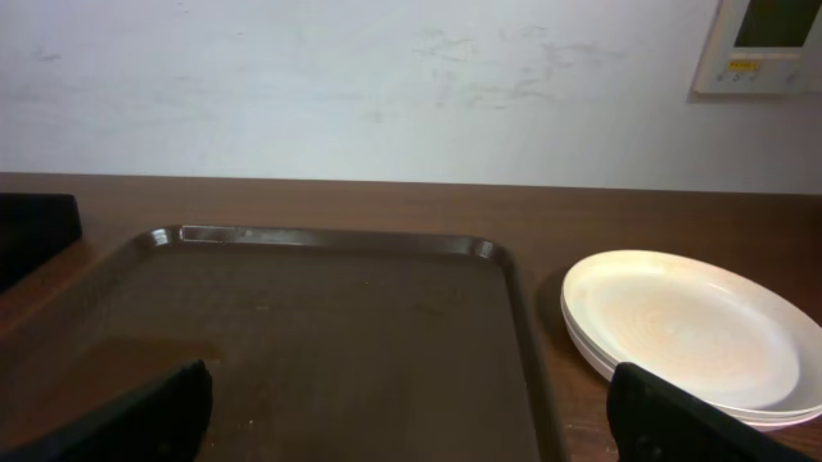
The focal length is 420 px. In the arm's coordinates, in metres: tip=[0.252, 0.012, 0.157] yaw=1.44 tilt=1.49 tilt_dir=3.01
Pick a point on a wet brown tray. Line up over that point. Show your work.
Wet brown tray: at (357, 331)
Going straight down, the gripper lands: below the picture
Error right in the picture ≈ -0.043 m
Error up in the picture ≈ 0.196 m
Picture right, in the arm's axes = (cos(yaw), sin(yaw)) = (cos(1.44), sin(1.44)) = (0.130, 0.991)
Picture up, in the arm's axes = (-sin(yaw), cos(yaw)) = (-0.991, 0.130)
Move = error right × picture right + error up × picture up = -0.043 × (0.130, 0.991) + 0.196 × (-0.991, 0.130) = (-0.200, -0.017) m
Target = tip + move = (0.252, 0.012) + (-0.200, -0.017) = (0.052, -0.005) m
Distance to move = √((-0.200)² + (-0.017)²) = 0.201 m
Lined up before the move (within 0.02 m)? 0.201 ≥ 0.02, so no
